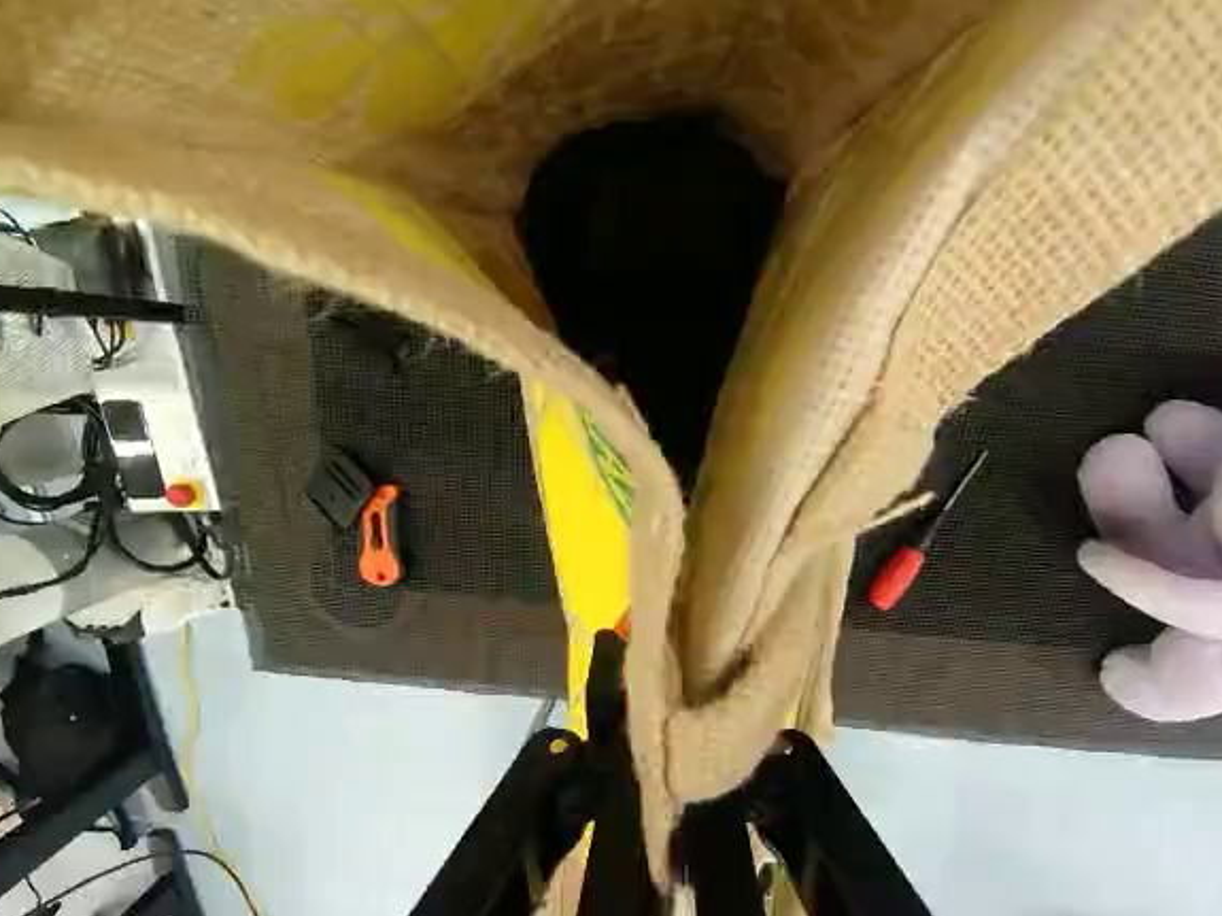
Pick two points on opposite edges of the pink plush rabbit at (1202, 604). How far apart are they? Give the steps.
Physical span ≈ 26.3 cm
Edges: (1202, 404), (1202, 715)
Apparent span = 715 − 404 = 311 px
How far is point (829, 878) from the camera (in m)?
0.099
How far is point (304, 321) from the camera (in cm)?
45.0
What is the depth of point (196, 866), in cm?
152.1
